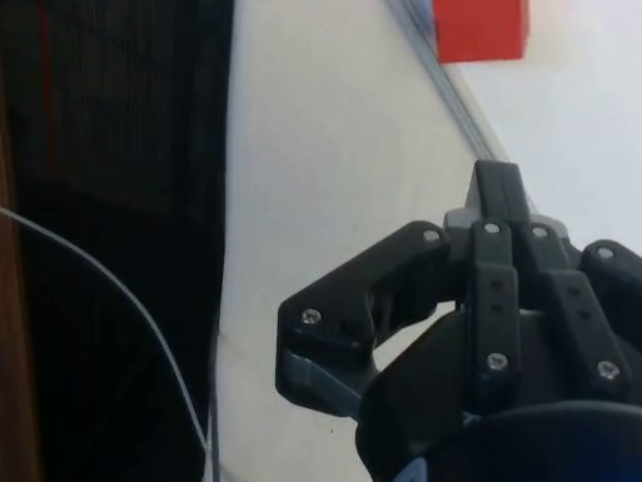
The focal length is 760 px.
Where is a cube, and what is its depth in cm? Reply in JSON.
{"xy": [481, 24], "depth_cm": 42.5}
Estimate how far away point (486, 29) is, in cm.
42.4
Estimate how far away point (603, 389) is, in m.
0.133
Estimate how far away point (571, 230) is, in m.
0.567
